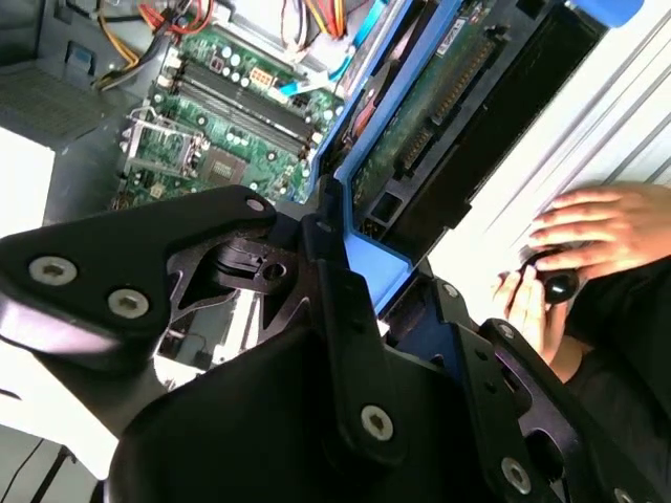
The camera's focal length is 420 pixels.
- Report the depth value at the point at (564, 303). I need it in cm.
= 48.5
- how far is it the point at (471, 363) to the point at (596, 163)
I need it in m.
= 0.445
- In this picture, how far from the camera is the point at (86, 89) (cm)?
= 36.3
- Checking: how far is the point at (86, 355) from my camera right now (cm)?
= 6.3
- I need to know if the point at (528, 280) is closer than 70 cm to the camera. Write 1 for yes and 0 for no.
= 1
